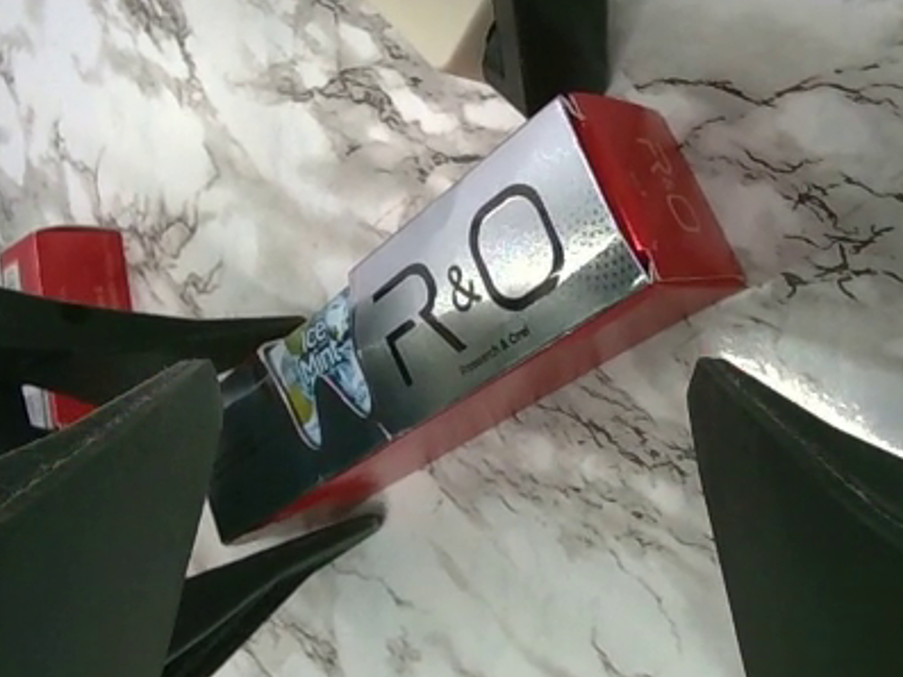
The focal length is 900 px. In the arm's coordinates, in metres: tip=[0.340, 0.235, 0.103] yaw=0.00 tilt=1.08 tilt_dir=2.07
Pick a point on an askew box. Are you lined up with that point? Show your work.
Askew box: pixel (578, 241)
Going straight down, the gripper lands at: (708, 347)
Gap right in the image ≈ -0.005 m
Gap up in the image ≈ 0.024 m
Image right, in the arm's axes = (cos(yaw), sin(yaw)) = (cos(0.00), sin(0.00)) = (1.000, 0.000)
Image up, in the arm's axes = (-sin(yaw), cos(yaw)) = (0.000, 1.000)
Move = gap right × image right + gap up × image up = -0.005 × (1.000, 0.000) + 0.024 × (0.000, 1.000) = (-0.005, 0.024) m
Target = tip + move = (0.340, 0.235) + (-0.005, 0.024) = (0.335, 0.259) m
Distance to move = √((-0.005)² + 0.024²) = 0.025 m
Lined up (within 0.02 m)? 0.025 ≥ 0.02, so no
